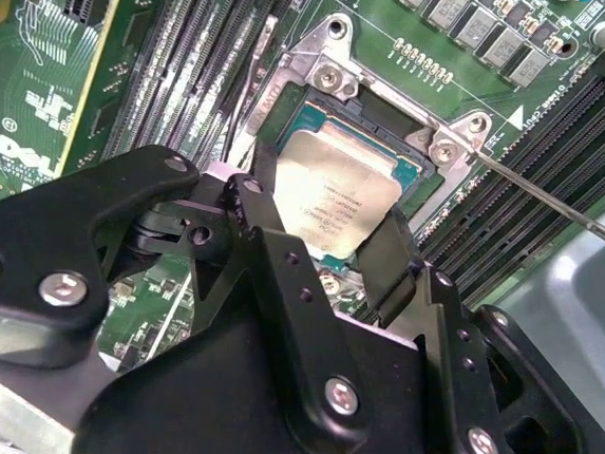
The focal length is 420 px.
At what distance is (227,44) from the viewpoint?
0.128 m

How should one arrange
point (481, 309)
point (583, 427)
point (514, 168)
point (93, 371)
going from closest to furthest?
point (93, 371)
point (583, 427)
point (481, 309)
point (514, 168)

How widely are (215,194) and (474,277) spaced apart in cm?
11.6

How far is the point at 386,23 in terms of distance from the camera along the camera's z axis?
0.407 feet

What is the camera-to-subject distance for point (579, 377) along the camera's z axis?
13.9 centimetres

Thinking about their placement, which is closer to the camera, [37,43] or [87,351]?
[87,351]

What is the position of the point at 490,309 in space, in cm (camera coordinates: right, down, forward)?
(5.2, 2.3, 11.6)

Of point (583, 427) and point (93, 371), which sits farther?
point (583, 427)

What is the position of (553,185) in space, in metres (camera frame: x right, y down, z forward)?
(0.090, -0.015, 0.149)

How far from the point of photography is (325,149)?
0.437 ft

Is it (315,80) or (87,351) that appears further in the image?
(315,80)

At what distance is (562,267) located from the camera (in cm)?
16.5

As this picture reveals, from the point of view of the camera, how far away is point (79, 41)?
5.15 inches

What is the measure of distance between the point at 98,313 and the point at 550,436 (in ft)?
0.302

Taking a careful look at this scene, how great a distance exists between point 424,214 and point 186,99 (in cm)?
9.5

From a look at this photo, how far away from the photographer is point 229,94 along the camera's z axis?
0.137 meters

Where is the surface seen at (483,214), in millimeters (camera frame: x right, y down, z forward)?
(68, -5, 158)

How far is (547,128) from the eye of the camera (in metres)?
0.136

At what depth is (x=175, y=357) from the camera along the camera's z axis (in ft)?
0.212

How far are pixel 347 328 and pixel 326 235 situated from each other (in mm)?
67

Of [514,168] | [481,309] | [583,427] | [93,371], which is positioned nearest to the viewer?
[93,371]

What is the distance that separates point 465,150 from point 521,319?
3.03 inches
